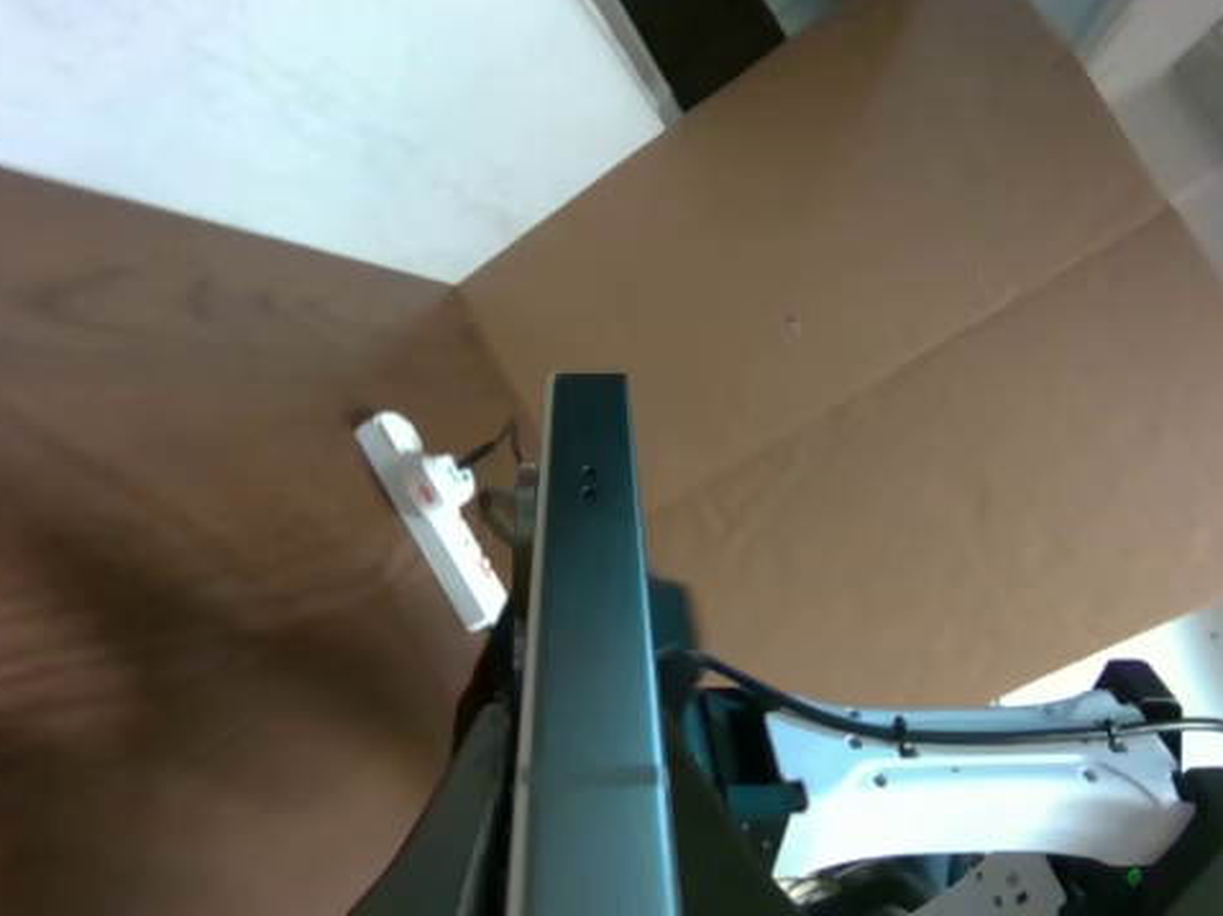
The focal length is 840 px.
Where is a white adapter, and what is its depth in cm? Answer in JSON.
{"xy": [428, 482], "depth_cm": 71.5}
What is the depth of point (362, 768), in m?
0.531
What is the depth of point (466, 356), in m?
1.090
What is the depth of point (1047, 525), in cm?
98.3
